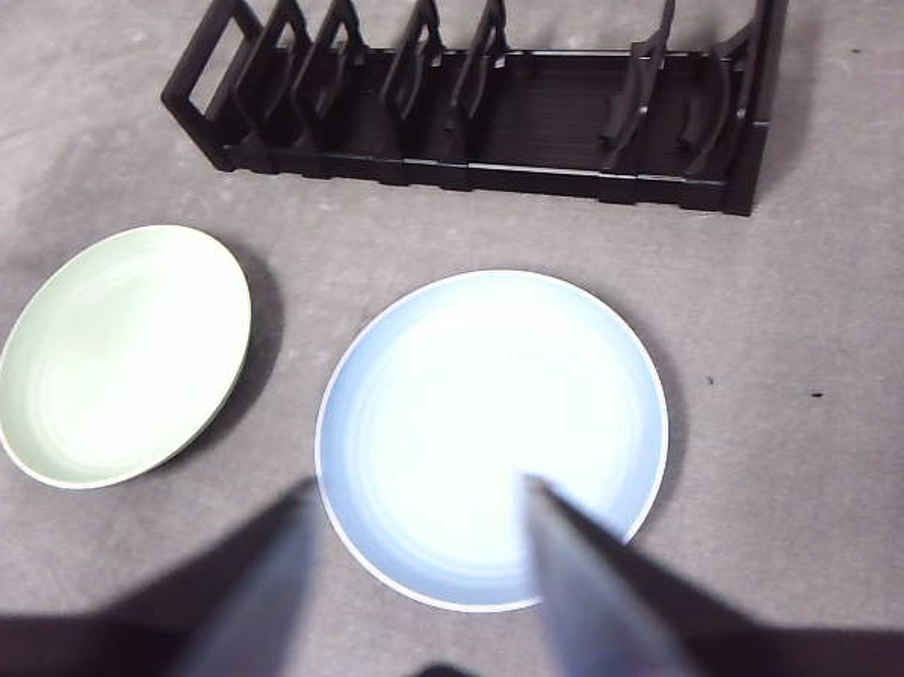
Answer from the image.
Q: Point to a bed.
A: I don't see any bed in this image.
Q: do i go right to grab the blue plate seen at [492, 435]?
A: yep
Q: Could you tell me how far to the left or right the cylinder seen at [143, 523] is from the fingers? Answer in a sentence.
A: I can't find the cylinder in this picture.
